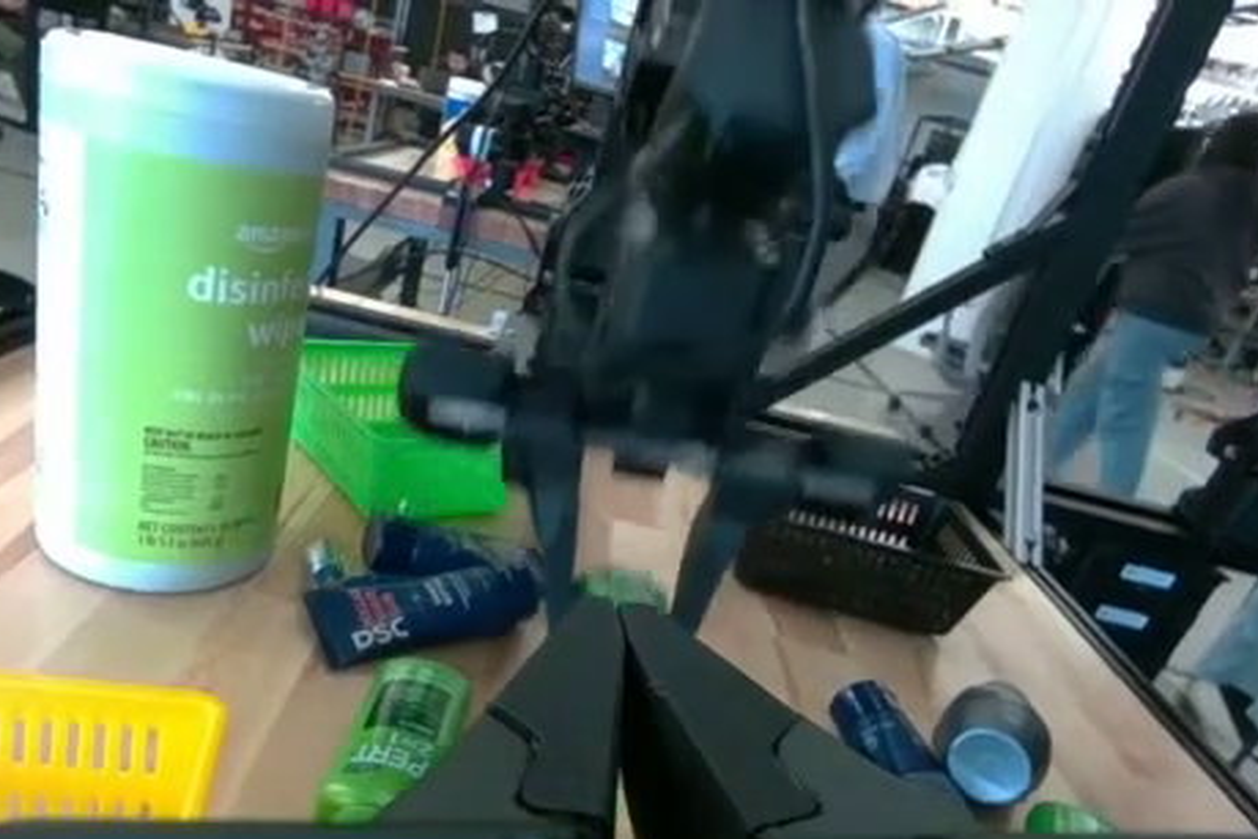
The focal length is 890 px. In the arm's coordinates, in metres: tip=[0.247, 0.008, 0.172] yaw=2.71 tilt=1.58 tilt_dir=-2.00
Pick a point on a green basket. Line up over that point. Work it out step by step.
Green basket: pixel (407, 475)
Going straight down, the gripper lands: below the image
Gap right in the image ~ -0.055 m
Gap up in the image ~ 0.372 m
Image right, in the arm's axes = (cos(yaw), sin(yaw)) = (cos(2.71), sin(2.71)) = (-0.908, 0.418)
Image up, in the arm's axes = (-sin(yaw), cos(yaw)) = (-0.418, -0.908)
Move = gap right * image right + gap up * image up = -0.055 * (-0.908, 0.418) + 0.372 * (-0.418, -0.908) = (-0.106, -0.361) m
Goal = tip + move = (0.247, 0.008) + (-0.106, -0.361) = (0.141, -0.353) m
Length of the move = sqrt((-0.106)**2 + (-0.361)**2) = 0.376 m
Lined up to begin with (within 0.02 m)? 0.376 >= 0.02, so no
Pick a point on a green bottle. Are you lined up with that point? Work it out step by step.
Green bottle: pixel (407, 727)
Going straight down, the gripper lands: below the image
Gap right in the image ~ -0.023 m
Gap up in the image ~ 0.175 m
Image right, in the arm's axes = (cos(yaw), sin(yaw)) = (cos(2.71), sin(2.71)) = (-0.908, 0.418)
Image up, in the arm's axes = (-sin(yaw), cos(yaw)) = (-0.418, -0.908)
Move = gap right * image right + gap up * image up = -0.023 * (-0.908, 0.418) + 0.175 * (-0.418, -0.908) = (-0.052, -0.169) m
Goal = tip + move = (0.247, 0.008) + (-0.052, -0.169) = (0.195, -0.161) m
Length of the move = sqrt((-0.052)**2 + (-0.169)**2) = 0.177 m
Lined up (within 0.02 m)? 0.177 >= 0.02, so no
